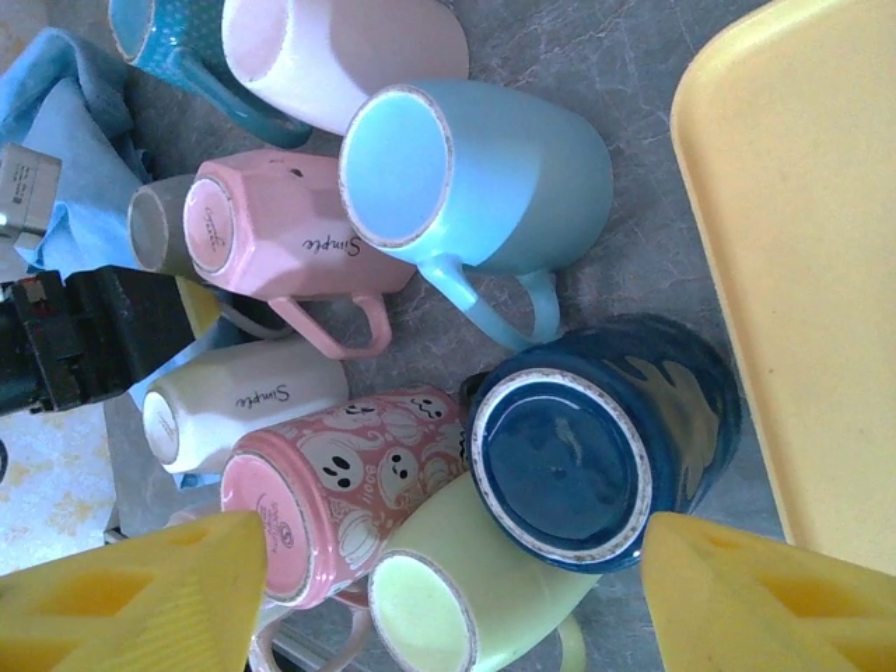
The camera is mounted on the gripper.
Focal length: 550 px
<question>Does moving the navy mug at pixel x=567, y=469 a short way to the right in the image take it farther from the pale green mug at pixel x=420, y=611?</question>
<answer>yes</answer>
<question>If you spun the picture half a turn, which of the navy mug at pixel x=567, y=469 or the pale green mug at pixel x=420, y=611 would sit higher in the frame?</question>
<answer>the pale green mug</answer>
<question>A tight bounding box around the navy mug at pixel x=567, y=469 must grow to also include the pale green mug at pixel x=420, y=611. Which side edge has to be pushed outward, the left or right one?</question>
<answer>left</answer>
